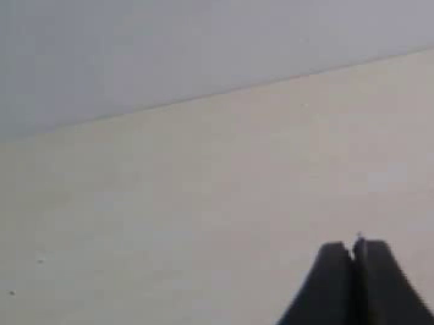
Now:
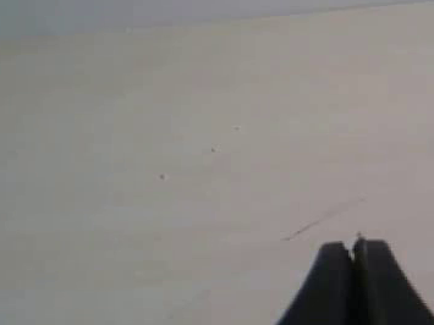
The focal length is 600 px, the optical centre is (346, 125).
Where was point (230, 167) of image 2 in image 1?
[35, 309]
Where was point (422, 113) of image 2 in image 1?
[246, 208]
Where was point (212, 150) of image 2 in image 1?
[12, 293]
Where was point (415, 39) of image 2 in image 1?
[233, 131]
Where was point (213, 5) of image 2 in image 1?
[6, 121]
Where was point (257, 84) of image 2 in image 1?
[64, 205]
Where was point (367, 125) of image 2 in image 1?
[189, 231]
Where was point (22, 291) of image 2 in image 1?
out of view
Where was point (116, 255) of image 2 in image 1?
out of view
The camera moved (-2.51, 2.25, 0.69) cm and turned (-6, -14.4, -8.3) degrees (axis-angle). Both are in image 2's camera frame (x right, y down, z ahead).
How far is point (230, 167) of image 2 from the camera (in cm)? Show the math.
Match in image 1: (35, 309)
Lens distortion: too large to triangulate
Estimated depth ≈ 44.7 cm
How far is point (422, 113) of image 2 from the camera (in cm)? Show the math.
Match in image 1: (246, 208)
Lens distortion: small
With the camera's turn undone = (246, 208) rotated by (6, 14.4, 8.3) degrees = (391, 140)
Shift in x = 391 - 422 = -31 px
Pixels from centre = 391 - 346 = 45 px
Depth = (focal length × move right - pixels from centre × move ahead) / shift = (600 × (-2.51) - 45 × 0.69) / (-31) = (-1506 - 31.05) / (-31) = -1537.05 / (-31) = 49.6 cm
